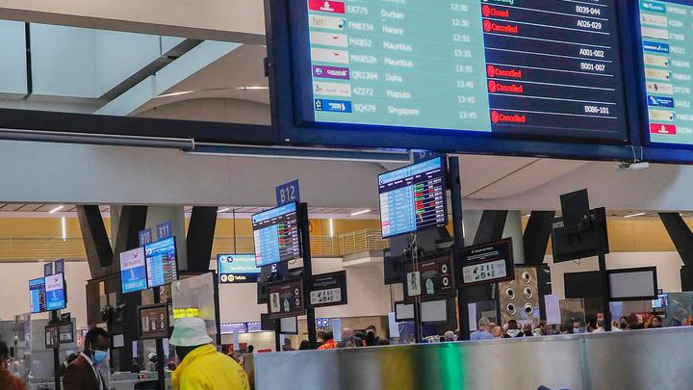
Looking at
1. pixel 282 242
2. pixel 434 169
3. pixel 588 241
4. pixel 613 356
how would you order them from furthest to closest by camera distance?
pixel 282 242, pixel 434 169, pixel 588 241, pixel 613 356

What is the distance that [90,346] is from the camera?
7807mm

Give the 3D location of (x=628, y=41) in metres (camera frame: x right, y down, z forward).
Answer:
(1.47, -0.79, 5.16)

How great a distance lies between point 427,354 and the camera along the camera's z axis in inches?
212

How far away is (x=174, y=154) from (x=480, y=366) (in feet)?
31.3

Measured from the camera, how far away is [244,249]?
2875 cm

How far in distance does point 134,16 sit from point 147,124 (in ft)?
12.3

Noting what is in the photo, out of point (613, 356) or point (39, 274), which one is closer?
point (613, 356)

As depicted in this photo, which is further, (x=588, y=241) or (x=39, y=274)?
(x=39, y=274)

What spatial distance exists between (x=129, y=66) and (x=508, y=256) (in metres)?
7.02

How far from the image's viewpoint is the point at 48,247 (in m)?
26.8

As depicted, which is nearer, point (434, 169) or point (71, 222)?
point (434, 169)

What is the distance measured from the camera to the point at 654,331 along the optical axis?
5155 millimetres

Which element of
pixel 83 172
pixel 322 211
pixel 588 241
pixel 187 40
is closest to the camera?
pixel 588 241

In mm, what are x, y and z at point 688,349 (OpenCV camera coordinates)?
(1805, 812, 5165)

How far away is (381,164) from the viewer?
50.2 feet

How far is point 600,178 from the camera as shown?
55.7 feet

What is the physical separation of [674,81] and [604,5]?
22.3 inches

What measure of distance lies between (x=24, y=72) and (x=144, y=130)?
886 centimetres

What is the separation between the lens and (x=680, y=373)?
5149 millimetres

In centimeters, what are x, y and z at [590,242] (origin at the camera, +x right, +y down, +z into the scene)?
(159, 31, 642)

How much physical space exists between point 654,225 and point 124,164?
23100 mm

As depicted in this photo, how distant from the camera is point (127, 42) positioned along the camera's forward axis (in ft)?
40.0
